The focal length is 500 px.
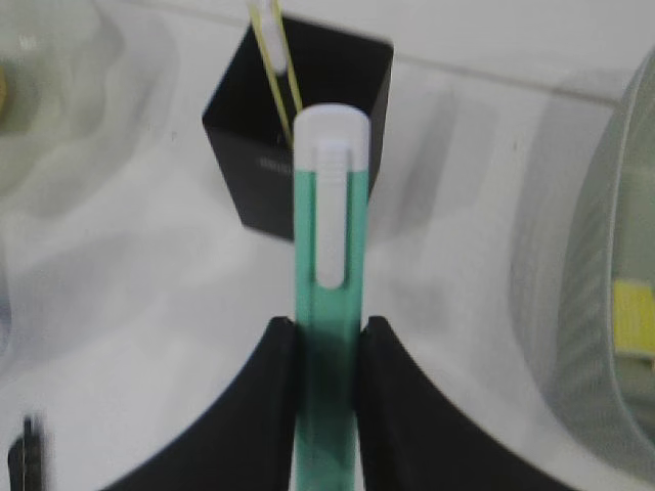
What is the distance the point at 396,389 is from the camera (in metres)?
0.084

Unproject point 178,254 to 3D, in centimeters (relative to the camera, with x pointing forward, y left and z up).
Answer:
(31.8, 9.6, -1.8)

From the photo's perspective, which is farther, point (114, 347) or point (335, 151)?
point (114, 347)

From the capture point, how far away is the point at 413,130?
1.147 ft

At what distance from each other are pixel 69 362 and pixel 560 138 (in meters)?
0.339

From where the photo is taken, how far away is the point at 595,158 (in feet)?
0.937

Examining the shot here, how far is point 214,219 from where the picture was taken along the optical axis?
32.7 cm

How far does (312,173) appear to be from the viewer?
101 mm

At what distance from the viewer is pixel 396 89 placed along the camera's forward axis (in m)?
0.365

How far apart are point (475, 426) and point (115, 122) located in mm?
355

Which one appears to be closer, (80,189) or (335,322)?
(335,322)

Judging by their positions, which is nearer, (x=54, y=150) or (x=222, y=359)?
(x=222, y=359)

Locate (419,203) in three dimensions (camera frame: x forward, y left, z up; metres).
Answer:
(0.326, -0.058, 0.015)

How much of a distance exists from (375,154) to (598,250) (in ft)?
0.418

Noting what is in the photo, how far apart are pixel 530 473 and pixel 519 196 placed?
0.932ft

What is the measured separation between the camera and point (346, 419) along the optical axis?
0.109 m

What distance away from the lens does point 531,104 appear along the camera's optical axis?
1.160 ft
